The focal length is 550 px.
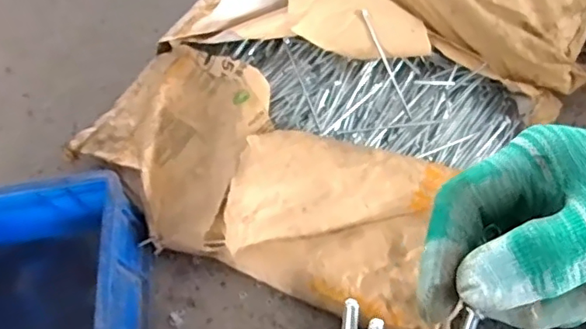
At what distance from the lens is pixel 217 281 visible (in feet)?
2.76

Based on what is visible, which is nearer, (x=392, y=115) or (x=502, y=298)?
(x=502, y=298)

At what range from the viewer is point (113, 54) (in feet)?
3.42

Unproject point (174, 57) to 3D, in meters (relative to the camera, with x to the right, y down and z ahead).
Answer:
(-0.180, -0.172, 0.925)

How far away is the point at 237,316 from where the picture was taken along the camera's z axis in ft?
2.66

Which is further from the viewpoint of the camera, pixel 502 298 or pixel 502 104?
pixel 502 104

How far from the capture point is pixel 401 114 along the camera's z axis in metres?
0.88

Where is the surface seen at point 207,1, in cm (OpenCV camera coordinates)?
(-13.6, -27.3, 95.4)

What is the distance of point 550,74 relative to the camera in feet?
2.68

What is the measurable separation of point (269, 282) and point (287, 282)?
3.1 cm

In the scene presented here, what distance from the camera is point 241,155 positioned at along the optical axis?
0.80 meters

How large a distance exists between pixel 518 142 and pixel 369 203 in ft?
1.87

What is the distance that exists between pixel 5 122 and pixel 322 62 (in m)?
0.52

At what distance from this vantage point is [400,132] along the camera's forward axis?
0.87m

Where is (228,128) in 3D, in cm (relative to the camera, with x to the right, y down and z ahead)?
(-8.8, -5.5, 84.4)

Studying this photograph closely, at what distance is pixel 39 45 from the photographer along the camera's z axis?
1069 millimetres

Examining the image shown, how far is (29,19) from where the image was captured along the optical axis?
1.12 m

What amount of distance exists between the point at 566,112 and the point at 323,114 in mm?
427

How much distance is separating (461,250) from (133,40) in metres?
0.95

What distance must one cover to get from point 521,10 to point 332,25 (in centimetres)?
29.7
